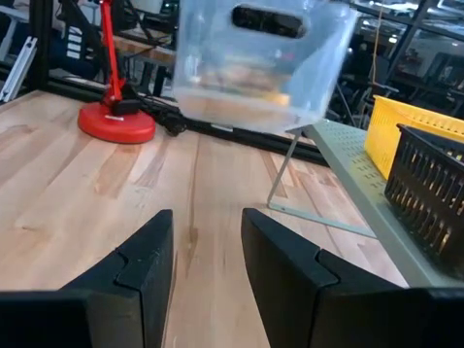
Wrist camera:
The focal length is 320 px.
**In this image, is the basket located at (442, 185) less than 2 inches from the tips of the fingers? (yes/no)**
No.

